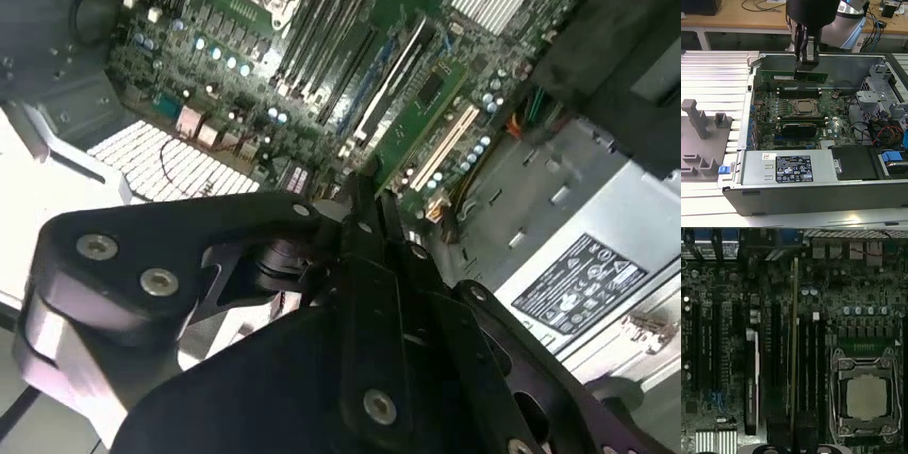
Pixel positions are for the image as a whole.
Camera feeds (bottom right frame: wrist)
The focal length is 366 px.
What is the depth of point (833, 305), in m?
0.394
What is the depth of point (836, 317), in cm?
39.3
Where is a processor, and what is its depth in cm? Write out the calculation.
Pixel: (865, 393)
Opposite edges: (867, 375), (867, 420)
Span in pixels = 420 - 375 = 45 px
Real span: about 4.8 cm
Depth = focal length * real span / span in pixels = 366 * 4.8 / 45 = 39.0 cm
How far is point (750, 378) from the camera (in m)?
0.312
